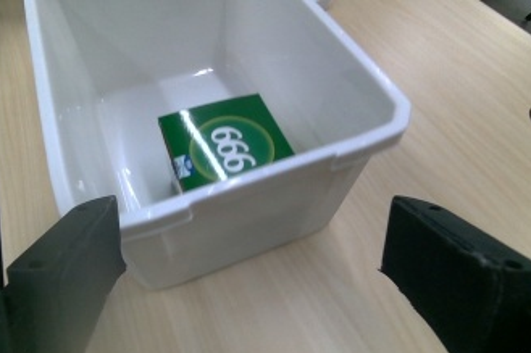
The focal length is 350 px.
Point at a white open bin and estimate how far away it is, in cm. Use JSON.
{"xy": [267, 207], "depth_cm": 19.6}
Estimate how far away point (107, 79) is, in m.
0.341
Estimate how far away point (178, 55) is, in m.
0.350
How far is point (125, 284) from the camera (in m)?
0.259
